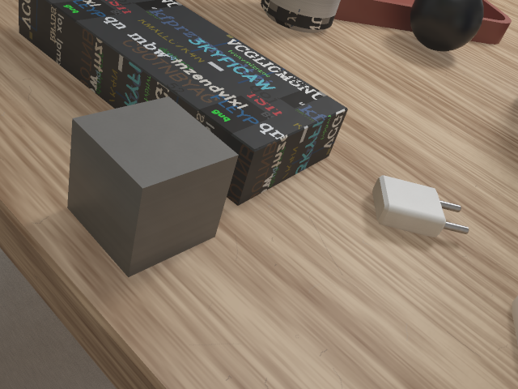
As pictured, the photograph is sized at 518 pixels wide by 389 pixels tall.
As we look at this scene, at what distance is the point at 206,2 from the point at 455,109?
9.16 inches

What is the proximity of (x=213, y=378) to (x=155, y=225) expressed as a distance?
6.3 cm

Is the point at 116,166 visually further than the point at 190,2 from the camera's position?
No

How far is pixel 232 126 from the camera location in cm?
27.4

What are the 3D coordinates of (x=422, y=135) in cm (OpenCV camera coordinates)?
(11.7, -4.2, 39.8)

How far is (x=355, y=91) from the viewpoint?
0.426 meters

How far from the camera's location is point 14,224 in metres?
0.240

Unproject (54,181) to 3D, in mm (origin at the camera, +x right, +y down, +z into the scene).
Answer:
(-98, -6, 264)

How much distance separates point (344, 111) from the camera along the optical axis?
31.9cm

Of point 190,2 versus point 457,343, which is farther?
point 190,2

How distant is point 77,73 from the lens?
335 mm

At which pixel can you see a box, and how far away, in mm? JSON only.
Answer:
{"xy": [195, 76], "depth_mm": 303}

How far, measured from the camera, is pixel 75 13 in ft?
1.066

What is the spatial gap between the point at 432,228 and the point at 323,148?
7.8 cm

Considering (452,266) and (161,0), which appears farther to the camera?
(161,0)

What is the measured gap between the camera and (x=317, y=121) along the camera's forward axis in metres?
0.300

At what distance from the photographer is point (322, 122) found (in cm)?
30.5

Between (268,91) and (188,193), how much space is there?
10.9 centimetres
